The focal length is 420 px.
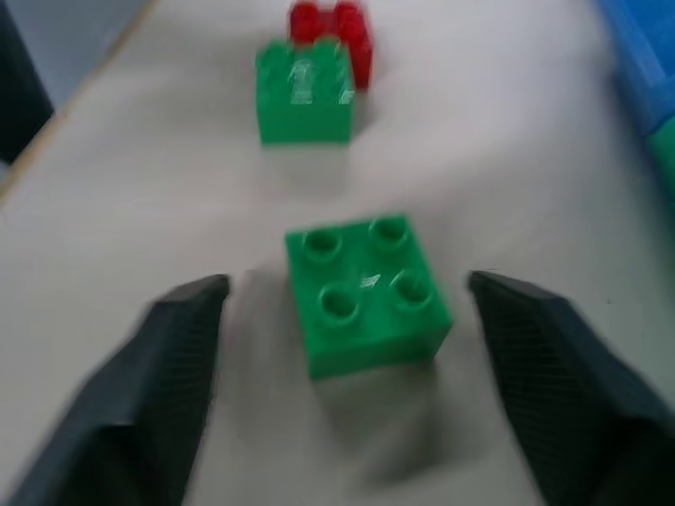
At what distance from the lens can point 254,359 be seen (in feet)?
0.34

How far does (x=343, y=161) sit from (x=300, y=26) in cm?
5.9

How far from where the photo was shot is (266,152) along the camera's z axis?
151 mm

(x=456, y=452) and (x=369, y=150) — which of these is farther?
(x=369, y=150)

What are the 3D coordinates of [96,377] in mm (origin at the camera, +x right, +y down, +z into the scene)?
(-35, 19, 62)

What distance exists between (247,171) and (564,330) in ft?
0.36

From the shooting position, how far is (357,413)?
9.4 centimetres

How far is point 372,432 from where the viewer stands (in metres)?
0.09

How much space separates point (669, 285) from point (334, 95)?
11.4 cm

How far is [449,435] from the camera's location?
91 mm

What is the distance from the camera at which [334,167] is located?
0.480ft

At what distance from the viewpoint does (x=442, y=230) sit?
12.7cm

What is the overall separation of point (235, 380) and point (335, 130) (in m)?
0.09

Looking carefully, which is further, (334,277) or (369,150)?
(369,150)

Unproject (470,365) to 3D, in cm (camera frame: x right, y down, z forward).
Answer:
(3.4, 2.8, 10.1)

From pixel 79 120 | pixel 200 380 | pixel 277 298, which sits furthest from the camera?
pixel 79 120

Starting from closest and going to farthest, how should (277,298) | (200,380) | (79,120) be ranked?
(200,380)
(277,298)
(79,120)

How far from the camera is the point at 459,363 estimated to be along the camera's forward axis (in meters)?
0.10

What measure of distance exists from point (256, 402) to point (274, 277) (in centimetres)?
3.5

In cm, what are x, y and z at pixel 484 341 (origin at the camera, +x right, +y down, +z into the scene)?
(3.9, 2.3, 10.5)

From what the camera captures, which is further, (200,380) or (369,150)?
(369,150)

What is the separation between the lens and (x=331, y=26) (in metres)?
0.16

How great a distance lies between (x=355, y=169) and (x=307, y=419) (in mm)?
85
